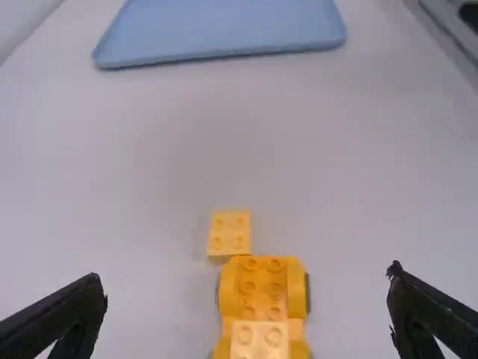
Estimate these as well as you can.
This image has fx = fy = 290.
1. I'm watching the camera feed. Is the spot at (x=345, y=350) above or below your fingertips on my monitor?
Below.
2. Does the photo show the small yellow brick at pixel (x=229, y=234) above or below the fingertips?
Above.
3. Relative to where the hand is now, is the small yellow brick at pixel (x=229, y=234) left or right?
Left.
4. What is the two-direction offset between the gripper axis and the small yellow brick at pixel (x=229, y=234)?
Left: 0.5 inches / down: 2.5 inches.
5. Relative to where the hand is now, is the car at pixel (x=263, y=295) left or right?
Right.
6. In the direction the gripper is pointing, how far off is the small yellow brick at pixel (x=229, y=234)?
Approximately 4.6 inches.
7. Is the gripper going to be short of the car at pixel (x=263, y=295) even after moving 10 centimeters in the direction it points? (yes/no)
No.
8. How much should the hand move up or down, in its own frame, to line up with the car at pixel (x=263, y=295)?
Down: 3.1 inches.
